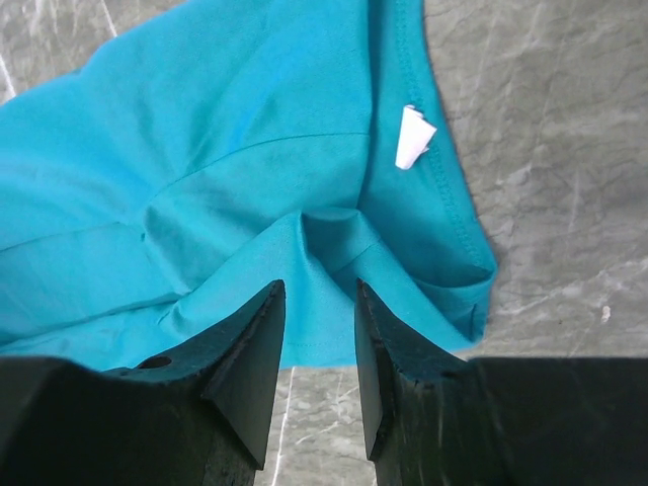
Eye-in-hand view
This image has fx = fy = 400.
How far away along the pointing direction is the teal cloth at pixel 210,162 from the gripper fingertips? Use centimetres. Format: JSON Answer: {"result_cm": 10.9}
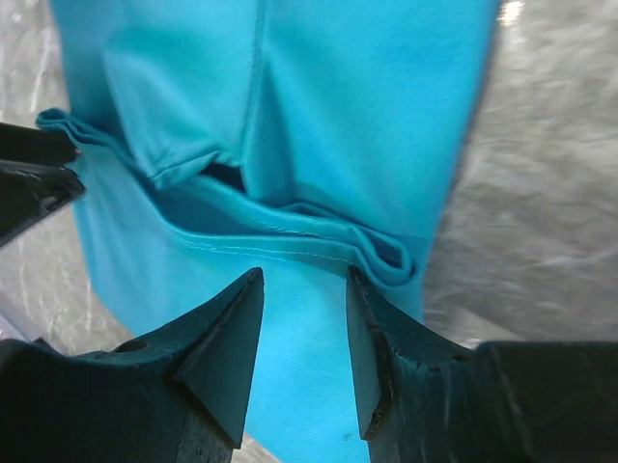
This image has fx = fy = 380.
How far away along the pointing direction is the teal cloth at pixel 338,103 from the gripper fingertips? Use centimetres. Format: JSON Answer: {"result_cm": 3.3}
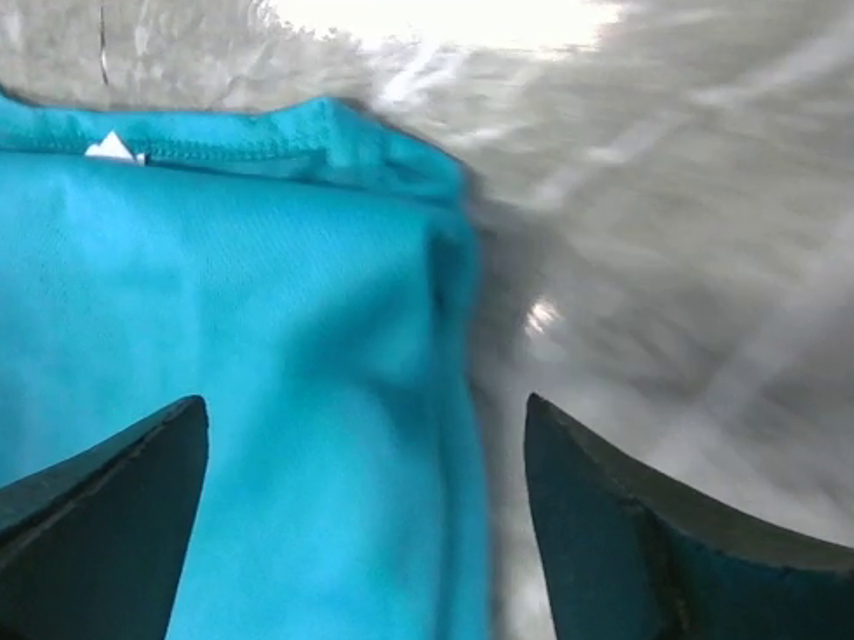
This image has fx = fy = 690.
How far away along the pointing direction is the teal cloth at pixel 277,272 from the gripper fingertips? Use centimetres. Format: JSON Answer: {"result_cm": 3.1}
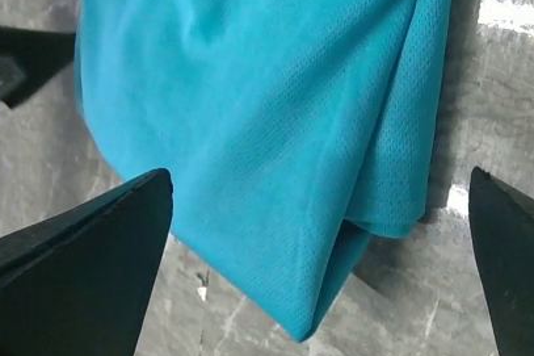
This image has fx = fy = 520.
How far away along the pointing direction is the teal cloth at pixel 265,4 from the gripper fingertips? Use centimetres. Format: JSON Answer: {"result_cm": 8.0}
